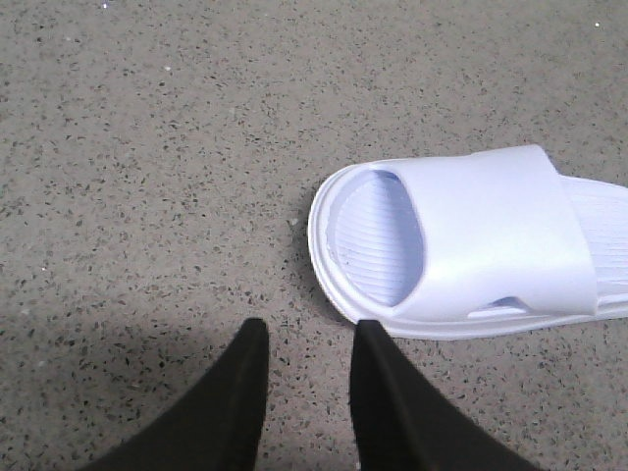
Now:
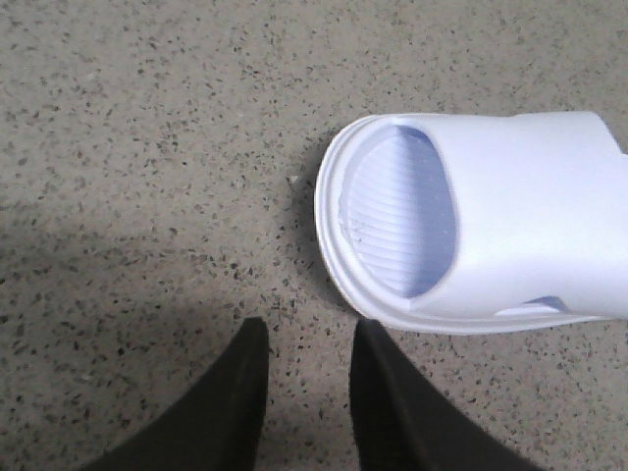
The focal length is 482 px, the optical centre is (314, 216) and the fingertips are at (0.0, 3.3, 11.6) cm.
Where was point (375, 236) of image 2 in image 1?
[360, 260]
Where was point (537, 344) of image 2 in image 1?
[518, 347]
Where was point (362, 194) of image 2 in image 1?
[347, 227]
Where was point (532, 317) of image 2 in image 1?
[503, 319]
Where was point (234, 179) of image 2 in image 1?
[243, 224]
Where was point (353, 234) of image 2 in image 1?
[341, 258]
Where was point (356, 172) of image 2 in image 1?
[341, 210]
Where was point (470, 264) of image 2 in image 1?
[437, 273]
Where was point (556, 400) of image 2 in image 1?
[540, 395]
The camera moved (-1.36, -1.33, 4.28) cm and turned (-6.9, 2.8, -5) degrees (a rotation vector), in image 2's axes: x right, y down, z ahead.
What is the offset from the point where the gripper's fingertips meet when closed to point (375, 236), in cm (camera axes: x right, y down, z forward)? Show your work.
In image 1: (360, 260)
Lens distortion: small
Without the rotation = (360, 260) rotated by (6.9, -2.8, 5) degrees = (335, 205)
Parallax in x = 335 - 375 = -40 px
Pixels from centre = 335 - 314 = 21 px
Depth = (focal length * move right - pixels from centre * move ahead) / parallax = (482 * (-1.36) - 21 * 4.28) / (-40) = (-655.52 - 89.88) / (-40) = -745.4 / (-40) = 18.6 cm
Right of the camera = (x - centre x) * depth / focal length = (375 - 314) * 18.6 / 482 = 2.4 cm
Down from the camera = (y - centre y) * depth / focal length = (236 - 216) * 18.6 / 482 = 0.8 cm
From the fingertips = (right, down, depth) - fingertips = (2.4, 0.8, 18.6) - (0.0, 3.3, 11.6) = (2.4, -2.5, 7.0) cm
Between the fingers? no
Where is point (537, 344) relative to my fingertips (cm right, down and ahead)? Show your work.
In image 1: (518, 347)
Lens distortion: small
Without the rotation = (518, 347) rotated by (6.9, -2.8, 5) degrees = (477, 300)
Parallax in x = 477 - 537 = -60 px
Pixels from centre = 477 - 314 = 163 px
Depth = (focal length * move right - pixels from centre * move ahead) / parallax = (482 * (-1.36) - 163 * 4.28) / (-60) = (-655.52 - 697.64) / (-60) = -1353.16 / (-60) = 22.6 cm
Right of the camera = (x - centre x) * depth / focal length = (537 - 314) * 22.6 / 482 = 10.5 cm
Down from the camera = (y - centre y) * depth / focal length = (344 - 216) * 22.6 / 482 = 6.0 cm
From the fingertips = (right, down, depth) - fingertips = (10.5, 6.0, 22.6) - (0.0, 3.3, 11.6) = (10.5, 2.7, 11.0) cm
Between the fingers? no
